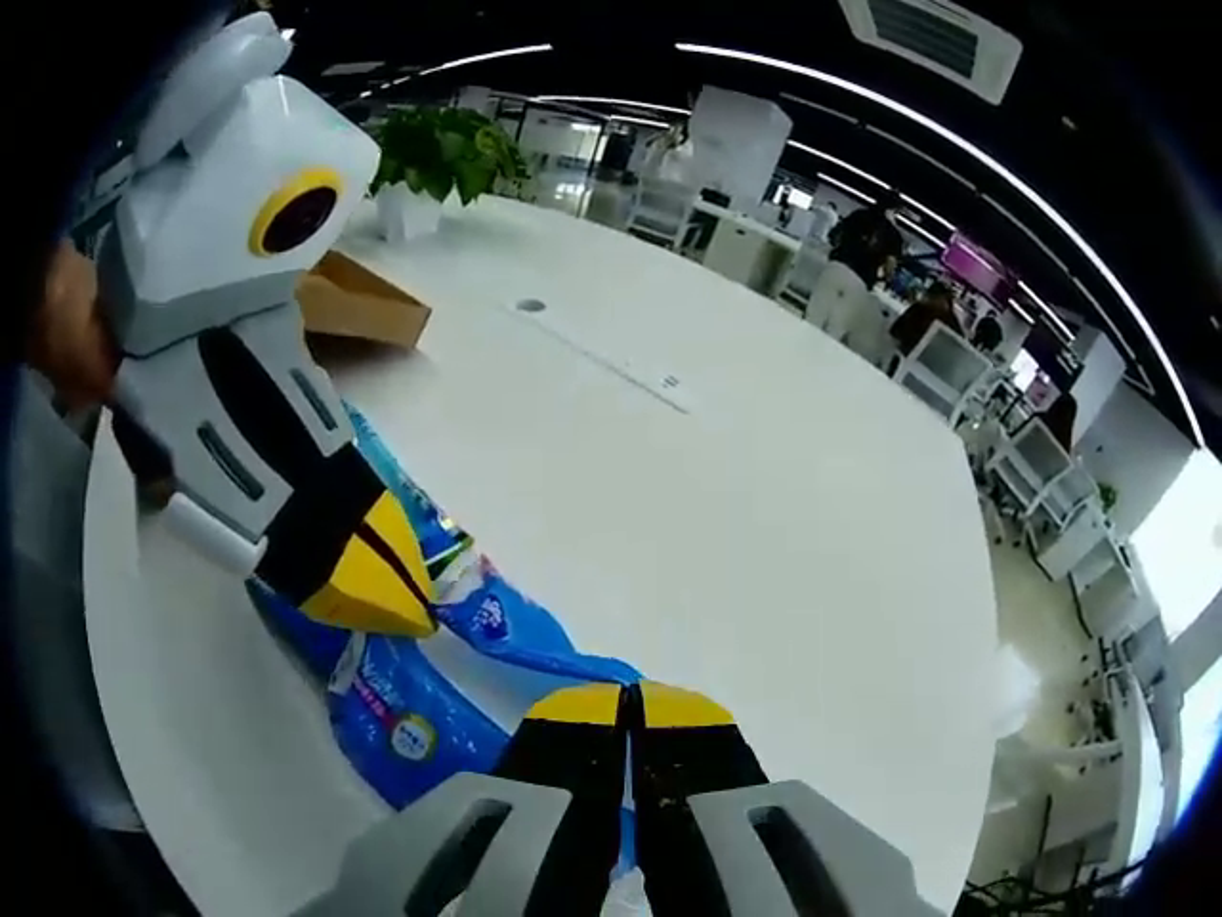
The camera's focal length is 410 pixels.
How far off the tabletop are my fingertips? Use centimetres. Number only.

8.5

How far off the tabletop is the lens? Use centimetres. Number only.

21.0

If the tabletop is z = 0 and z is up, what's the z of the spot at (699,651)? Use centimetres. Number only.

0.0

